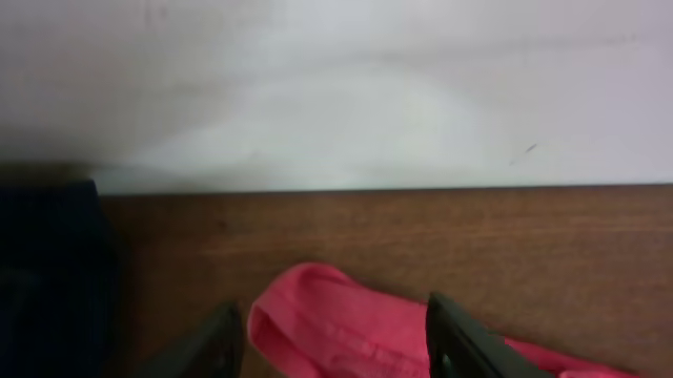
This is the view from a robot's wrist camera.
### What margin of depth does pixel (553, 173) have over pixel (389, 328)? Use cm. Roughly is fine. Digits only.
3

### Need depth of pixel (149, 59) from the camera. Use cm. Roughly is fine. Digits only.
10

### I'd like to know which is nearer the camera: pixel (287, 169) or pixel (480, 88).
pixel (480, 88)

